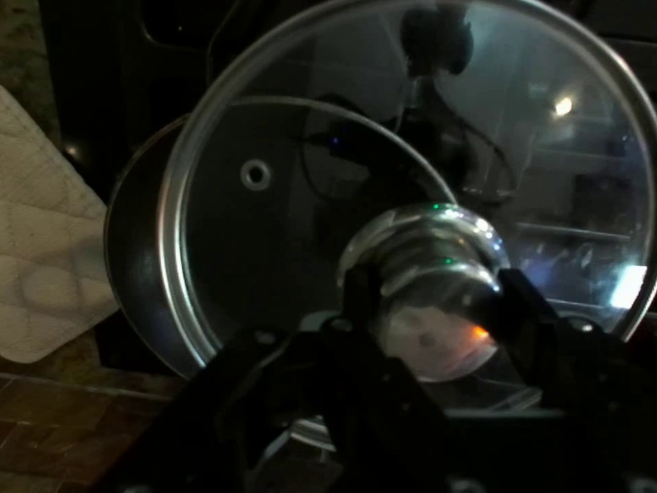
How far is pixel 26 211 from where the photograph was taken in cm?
37.3

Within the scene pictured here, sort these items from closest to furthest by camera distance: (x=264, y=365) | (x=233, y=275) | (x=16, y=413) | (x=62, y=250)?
(x=264, y=365) → (x=233, y=275) → (x=62, y=250) → (x=16, y=413)

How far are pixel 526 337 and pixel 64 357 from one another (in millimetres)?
434

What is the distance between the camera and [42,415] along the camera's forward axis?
45.0 centimetres

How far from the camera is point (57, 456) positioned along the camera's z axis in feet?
1.385

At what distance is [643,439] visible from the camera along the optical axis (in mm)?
79

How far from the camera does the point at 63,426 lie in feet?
1.457

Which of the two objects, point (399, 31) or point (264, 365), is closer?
point (264, 365)

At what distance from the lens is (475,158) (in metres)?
0.174

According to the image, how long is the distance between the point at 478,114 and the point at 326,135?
0.052m

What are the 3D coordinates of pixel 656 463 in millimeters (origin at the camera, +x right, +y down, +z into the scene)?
(48, 32, 72)

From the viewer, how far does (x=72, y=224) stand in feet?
1.220

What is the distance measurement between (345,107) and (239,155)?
39 mm

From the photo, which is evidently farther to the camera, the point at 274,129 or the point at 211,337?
the point at 211,337

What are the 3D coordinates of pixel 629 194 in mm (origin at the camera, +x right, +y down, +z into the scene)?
(109, -19, 179)

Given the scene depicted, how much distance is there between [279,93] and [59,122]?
24.5cm

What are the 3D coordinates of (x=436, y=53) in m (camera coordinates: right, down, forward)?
(0.034, -0.061, 0.160)

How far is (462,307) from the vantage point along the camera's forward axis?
149 millimetres

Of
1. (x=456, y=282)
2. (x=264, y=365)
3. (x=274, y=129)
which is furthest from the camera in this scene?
(x=274, y=129)

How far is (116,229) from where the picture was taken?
0.868 ft

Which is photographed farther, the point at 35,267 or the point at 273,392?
the point at 35,267

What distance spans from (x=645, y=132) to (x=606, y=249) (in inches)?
1.74

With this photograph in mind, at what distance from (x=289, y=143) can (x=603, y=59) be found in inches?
4.19
